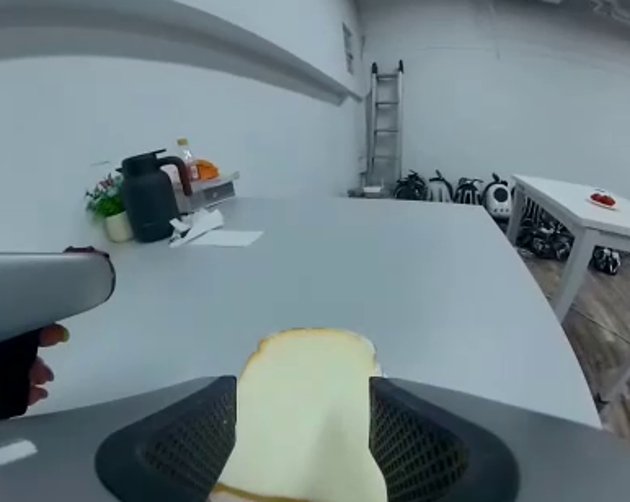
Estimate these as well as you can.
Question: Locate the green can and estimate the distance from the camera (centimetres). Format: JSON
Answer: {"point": null, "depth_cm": null}

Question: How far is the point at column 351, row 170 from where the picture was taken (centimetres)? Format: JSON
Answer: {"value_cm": 270.0}

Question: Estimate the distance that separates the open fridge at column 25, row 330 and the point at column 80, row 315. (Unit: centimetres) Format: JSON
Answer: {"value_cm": null}

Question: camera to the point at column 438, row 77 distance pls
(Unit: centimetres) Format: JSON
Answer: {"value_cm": 233.0}

